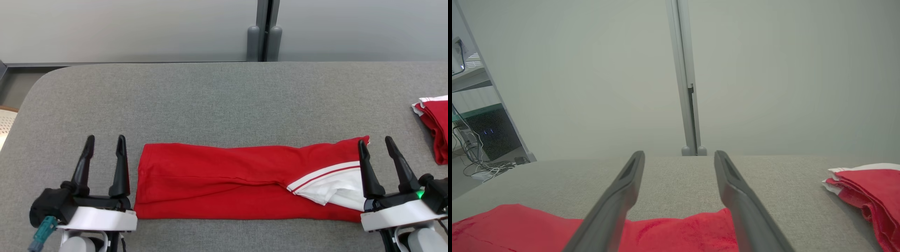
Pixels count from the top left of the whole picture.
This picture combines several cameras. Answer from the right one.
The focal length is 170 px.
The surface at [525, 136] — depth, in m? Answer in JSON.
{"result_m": 0.980}
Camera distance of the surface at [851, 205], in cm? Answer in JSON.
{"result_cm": 22.3}
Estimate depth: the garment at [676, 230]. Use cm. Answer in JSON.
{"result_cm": 18.6}
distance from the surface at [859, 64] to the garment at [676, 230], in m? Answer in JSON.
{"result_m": 0.718}
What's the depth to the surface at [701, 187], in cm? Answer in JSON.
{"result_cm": 29.5}
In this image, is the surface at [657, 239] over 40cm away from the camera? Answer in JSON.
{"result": false}
